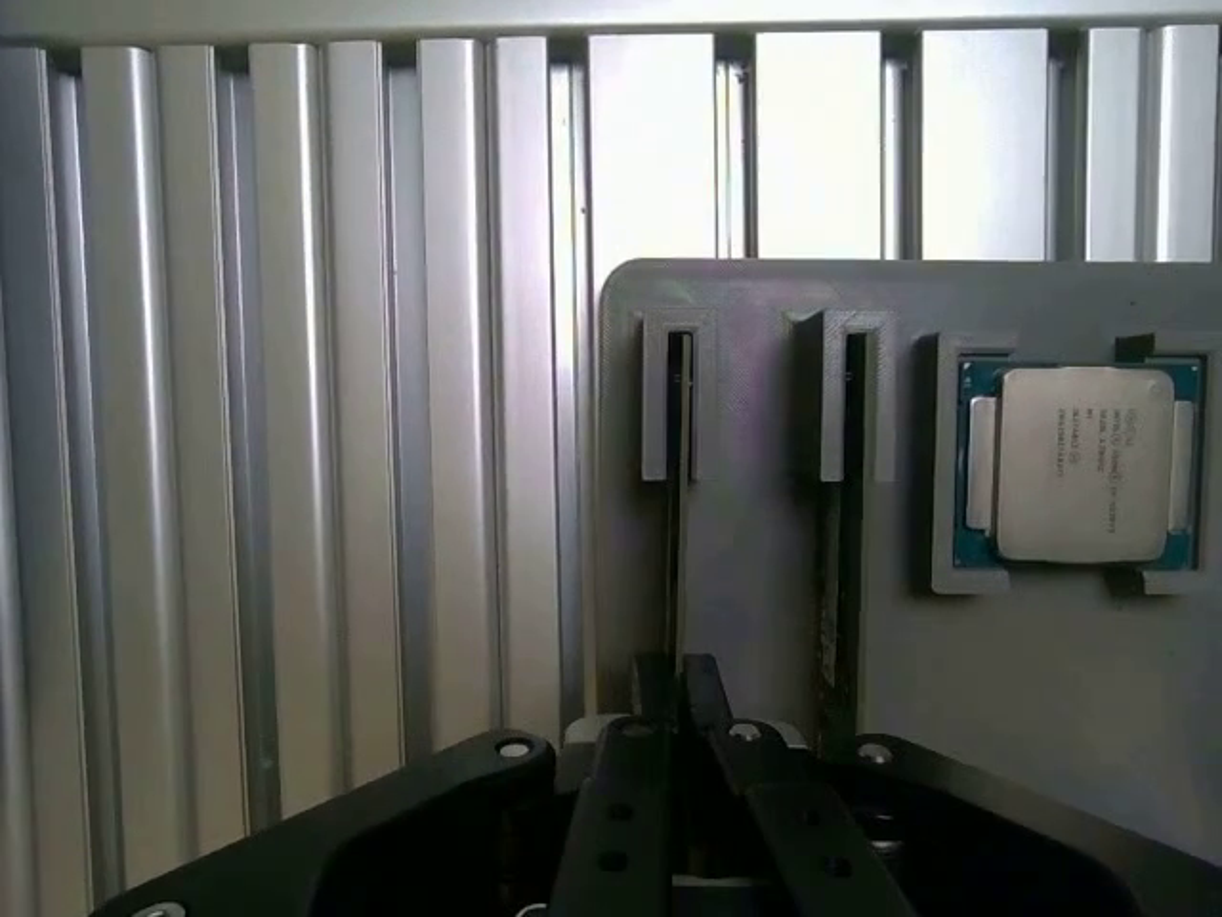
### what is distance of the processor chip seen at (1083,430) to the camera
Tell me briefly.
Close to 16.0 centimetres.

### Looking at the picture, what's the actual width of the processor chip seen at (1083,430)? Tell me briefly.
Just about 3.8 centimetres.

